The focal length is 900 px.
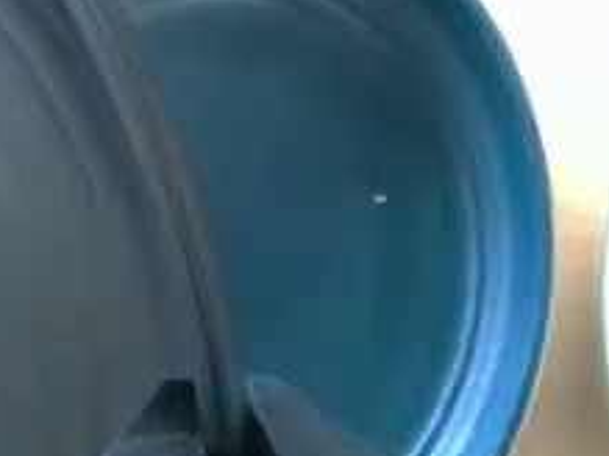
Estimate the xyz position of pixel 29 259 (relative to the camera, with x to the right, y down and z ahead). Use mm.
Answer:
(-40, 5, 128)

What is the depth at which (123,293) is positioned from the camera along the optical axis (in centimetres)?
12.1

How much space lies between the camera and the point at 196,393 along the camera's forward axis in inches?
3.80

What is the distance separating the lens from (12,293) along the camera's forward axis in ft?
0.426

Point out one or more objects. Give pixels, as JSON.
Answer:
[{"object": "dark teal plate", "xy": [346, 182]}]

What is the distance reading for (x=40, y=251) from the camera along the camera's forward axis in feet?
0.416

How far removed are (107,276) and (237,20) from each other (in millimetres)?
104

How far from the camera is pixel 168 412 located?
3.56 inches

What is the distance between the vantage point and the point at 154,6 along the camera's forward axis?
21.2 cm

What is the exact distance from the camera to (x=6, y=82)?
0.124 m

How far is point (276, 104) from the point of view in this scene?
0.213m

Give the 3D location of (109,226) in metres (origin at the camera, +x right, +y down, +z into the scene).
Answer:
(-0.027, 0.000, 0.120)

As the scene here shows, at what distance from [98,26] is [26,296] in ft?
0.166
